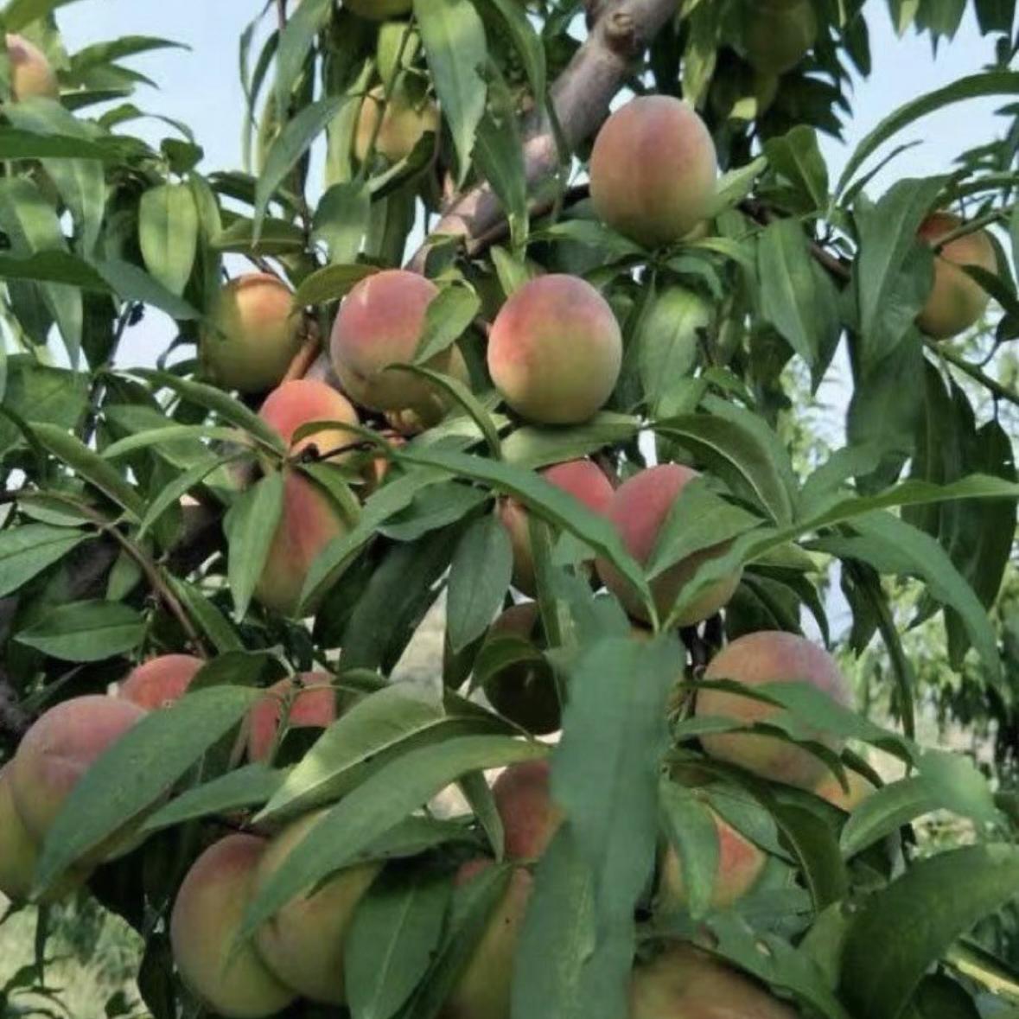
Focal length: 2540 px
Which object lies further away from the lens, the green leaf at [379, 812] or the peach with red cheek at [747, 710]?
The peach with red cheek.
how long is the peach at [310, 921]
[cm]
7.3 centimetres.
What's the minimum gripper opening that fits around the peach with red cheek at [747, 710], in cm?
6.7 centimetres.
